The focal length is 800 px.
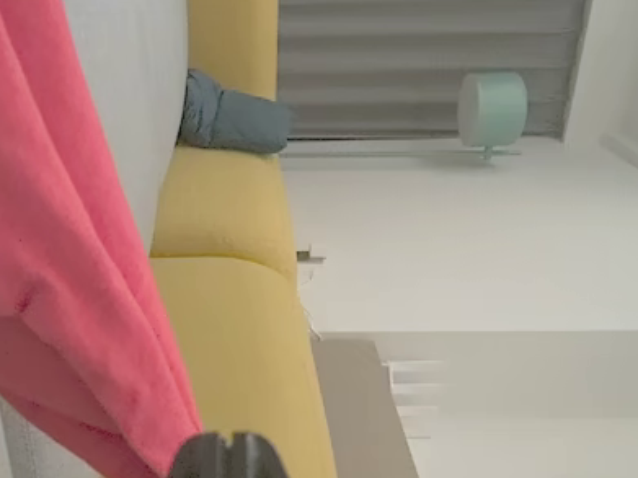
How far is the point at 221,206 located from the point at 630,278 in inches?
51.64

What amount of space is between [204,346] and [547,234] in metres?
1.812

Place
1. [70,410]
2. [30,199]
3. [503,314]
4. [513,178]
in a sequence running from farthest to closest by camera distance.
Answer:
1. [513,178]
2. [503,314]
3. [70,410]
4. [30,199]

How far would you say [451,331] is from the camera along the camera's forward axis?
214.4cm

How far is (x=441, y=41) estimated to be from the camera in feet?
12.643

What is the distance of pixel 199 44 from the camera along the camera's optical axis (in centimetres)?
276.5

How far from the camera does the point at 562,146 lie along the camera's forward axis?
3995 millimetres

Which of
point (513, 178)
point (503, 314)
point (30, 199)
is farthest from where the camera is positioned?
point (513, 178)

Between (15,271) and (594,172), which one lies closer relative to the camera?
(15,271)

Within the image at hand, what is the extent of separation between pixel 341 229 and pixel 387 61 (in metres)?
1.301

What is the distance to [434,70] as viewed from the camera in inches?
153.46

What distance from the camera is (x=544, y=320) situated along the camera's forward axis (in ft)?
7.328

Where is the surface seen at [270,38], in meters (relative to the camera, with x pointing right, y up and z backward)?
(-0.177, 0.661, -2.827)

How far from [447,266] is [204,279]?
1108 millimetres

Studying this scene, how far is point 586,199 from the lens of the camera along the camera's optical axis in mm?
3248

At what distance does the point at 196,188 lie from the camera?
2.122 meters

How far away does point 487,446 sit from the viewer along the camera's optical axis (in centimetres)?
210.8

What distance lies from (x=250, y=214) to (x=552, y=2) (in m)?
2.406

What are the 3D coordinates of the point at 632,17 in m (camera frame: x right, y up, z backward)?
(1.336, 0.938, -3.842)

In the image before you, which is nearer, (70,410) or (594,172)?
(70,410)

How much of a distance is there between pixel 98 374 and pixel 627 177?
3663mm

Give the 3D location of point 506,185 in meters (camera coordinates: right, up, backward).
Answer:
(0.728, 0.200, -3.364)
